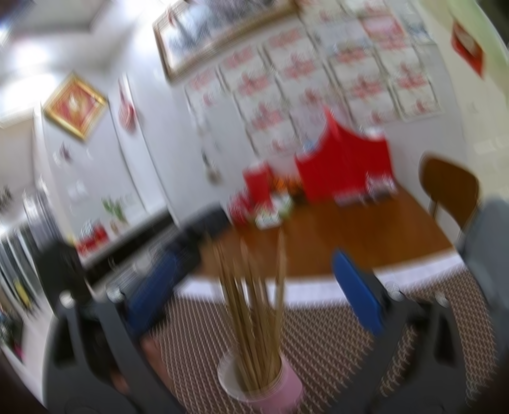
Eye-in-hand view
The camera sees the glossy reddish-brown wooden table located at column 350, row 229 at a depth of 0.538 meters.
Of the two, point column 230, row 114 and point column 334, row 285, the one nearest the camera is point column 334, row 285.
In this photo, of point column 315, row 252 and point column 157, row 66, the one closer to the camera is point column 315, row 252.
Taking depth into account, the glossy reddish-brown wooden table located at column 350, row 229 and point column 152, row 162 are 1.431 meters apart.
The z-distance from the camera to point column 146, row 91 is 1.175 meters.
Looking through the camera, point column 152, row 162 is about 1.376 meters away.
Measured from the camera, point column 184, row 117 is 1.147 meters away.
